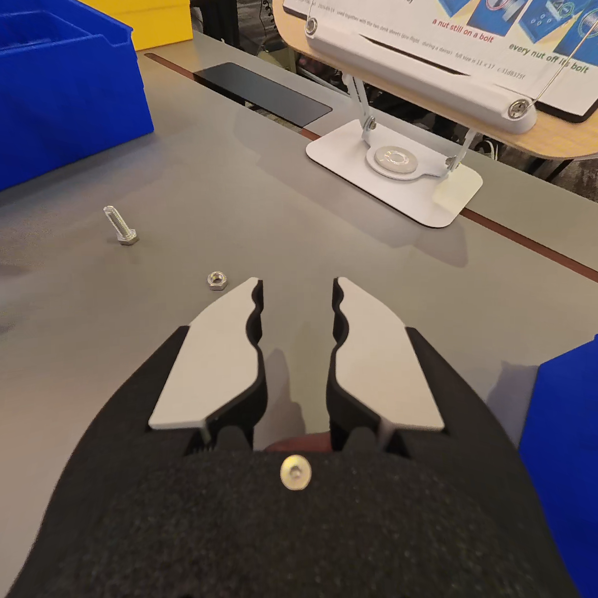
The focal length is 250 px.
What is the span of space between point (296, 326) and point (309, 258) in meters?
0.080

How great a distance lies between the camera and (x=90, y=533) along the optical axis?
42 millimetres

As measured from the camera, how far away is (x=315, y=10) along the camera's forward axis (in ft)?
0.783

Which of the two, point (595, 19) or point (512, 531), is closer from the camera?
point (512, 531)

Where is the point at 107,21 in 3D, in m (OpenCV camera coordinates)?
(-0.212, -0.306, 0.277)

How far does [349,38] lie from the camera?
0.706 ft

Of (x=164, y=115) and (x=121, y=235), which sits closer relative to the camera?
(x=121, y=235)

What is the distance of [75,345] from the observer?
0.195 meters

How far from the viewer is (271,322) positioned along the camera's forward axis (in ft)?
0.724

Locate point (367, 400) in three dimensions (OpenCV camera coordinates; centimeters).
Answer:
(1.8, 2.7, 6.7)

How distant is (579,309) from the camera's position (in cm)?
26.0

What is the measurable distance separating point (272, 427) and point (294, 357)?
54mm

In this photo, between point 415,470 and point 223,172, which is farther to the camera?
point 223,172

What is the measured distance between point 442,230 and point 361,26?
21.5cm

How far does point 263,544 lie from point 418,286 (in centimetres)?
25.7

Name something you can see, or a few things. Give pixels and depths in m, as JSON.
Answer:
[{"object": "silver nut", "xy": [216, 281], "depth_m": 0.238}, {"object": "blue bin", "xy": [64, 97], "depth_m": 0.256}, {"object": "black panel", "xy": [258, 90], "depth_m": 0.450}, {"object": "silver bolt", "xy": [121, 226], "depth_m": 0.237}, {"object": "grey table", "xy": [291, 210], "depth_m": 0.298}, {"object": "white stand", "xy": [395, 174], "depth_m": 0.341}]

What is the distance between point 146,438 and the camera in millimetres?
58

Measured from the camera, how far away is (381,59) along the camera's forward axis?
0.681 feet
